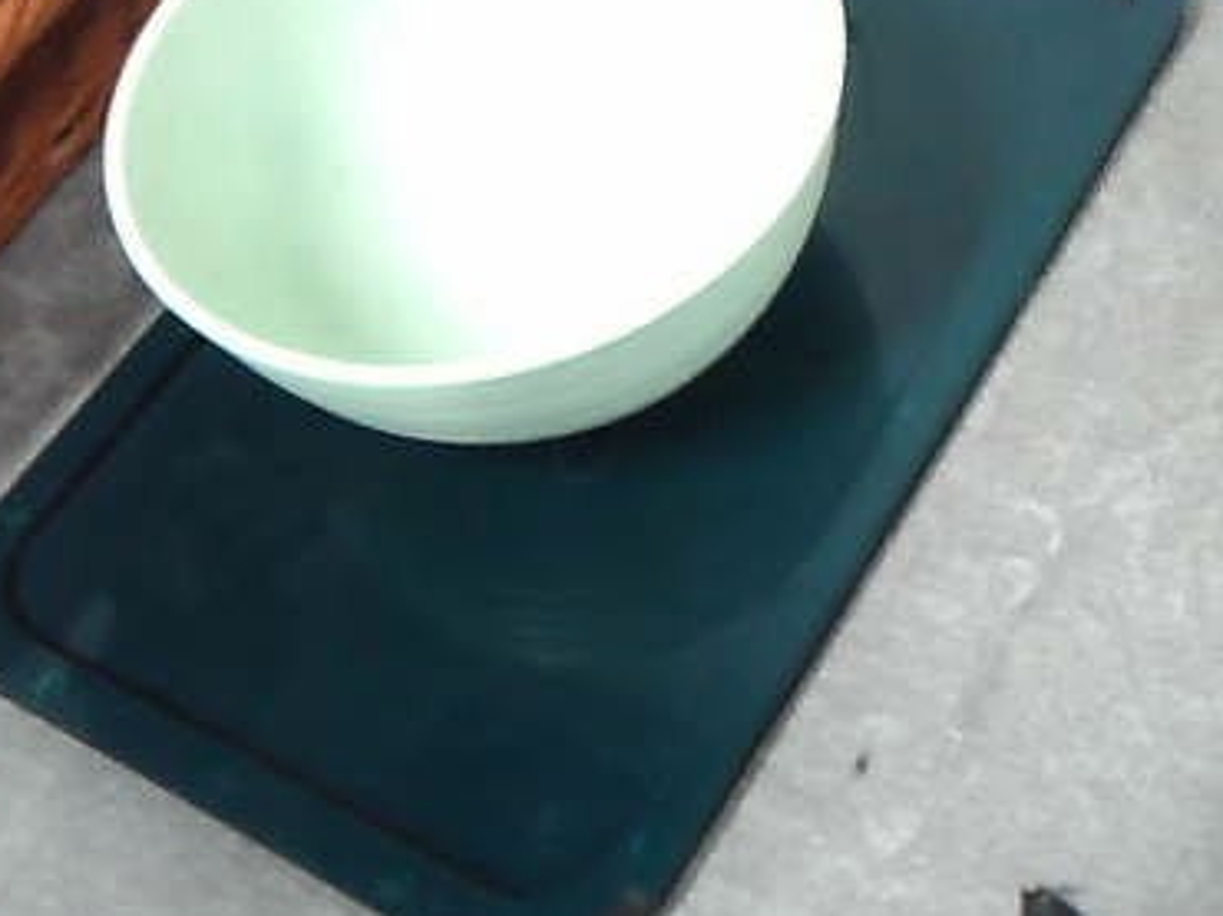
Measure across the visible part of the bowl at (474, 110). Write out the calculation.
Real size ≈ 13.3 cm
Opposite edges: (144, 36), (818, 204)
Size in the image = √((818 - 144)² + (204 - 36)²) = 695 px
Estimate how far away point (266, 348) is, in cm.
24.2
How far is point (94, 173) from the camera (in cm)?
35.0
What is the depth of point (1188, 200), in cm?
31.5
